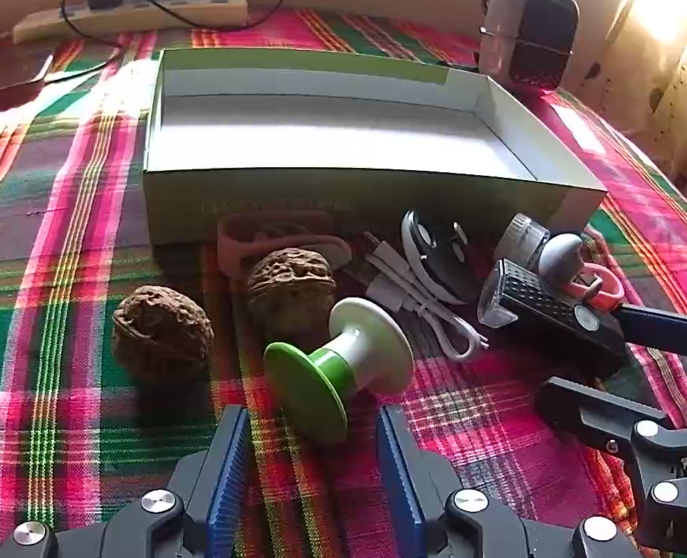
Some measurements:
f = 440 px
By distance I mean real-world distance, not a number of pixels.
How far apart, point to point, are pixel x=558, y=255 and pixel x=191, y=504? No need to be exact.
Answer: 166 millimeters
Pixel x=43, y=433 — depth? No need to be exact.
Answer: 105 millimeters
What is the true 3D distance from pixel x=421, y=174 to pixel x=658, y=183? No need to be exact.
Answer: 370 millimeters
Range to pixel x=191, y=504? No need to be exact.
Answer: 73 millimeters
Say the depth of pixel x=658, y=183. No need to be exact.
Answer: 374 millimeters
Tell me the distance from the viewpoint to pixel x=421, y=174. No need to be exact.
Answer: 176 millimeters
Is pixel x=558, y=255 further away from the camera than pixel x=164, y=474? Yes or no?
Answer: Yes
